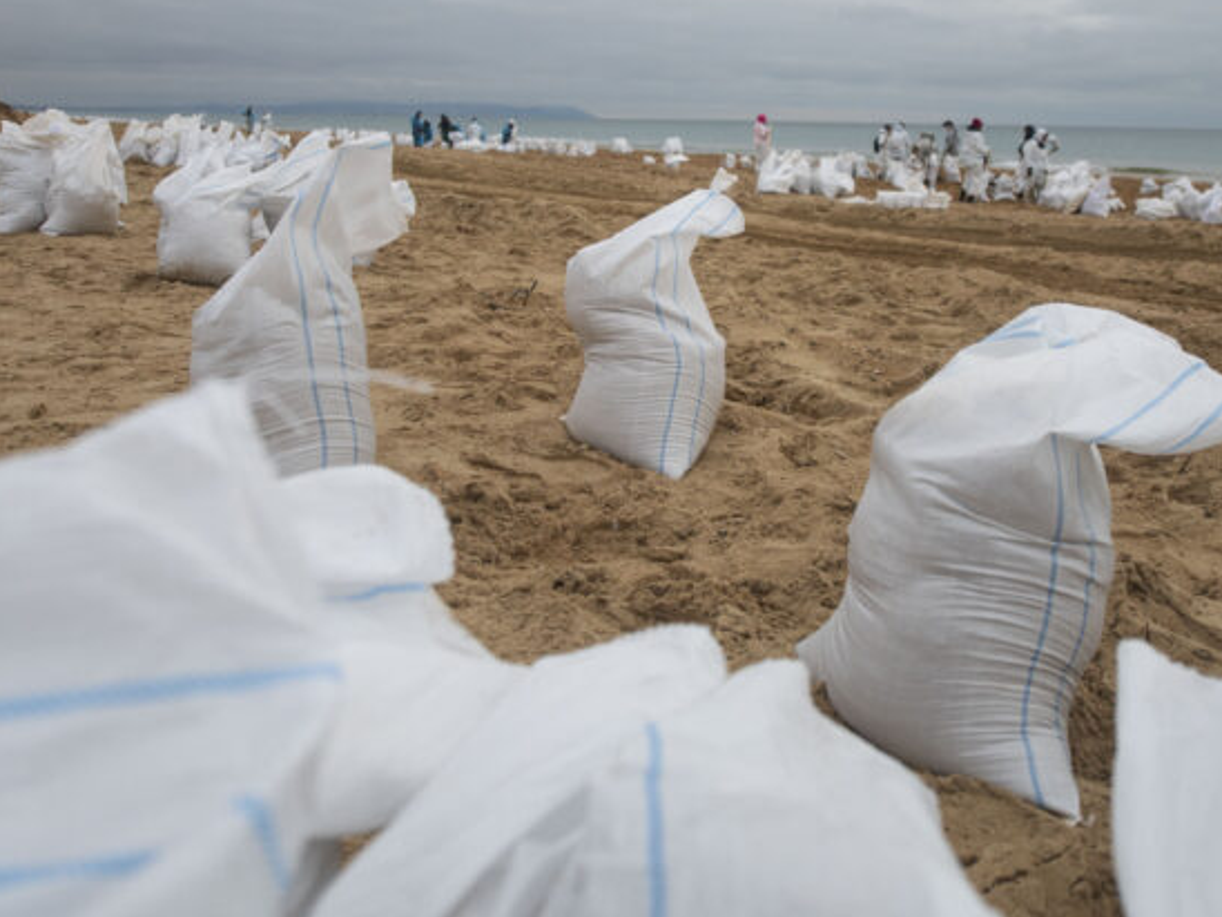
[INFO] distance from camera to the large white sack at (x=1004, y=541) (mm): 1361
[INFO] depth of the white sandbag at (x=672, y=833) (mm): 725
